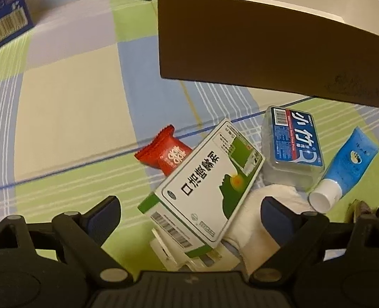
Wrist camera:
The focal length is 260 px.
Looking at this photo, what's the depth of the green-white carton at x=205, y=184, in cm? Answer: 17.7 centimetres
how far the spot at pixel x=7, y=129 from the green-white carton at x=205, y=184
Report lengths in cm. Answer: 25.5 centimetres
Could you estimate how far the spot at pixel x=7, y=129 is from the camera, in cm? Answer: 26.6 centimetres
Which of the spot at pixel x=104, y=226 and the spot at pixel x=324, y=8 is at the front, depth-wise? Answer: the spot at pixel x=104, y=226
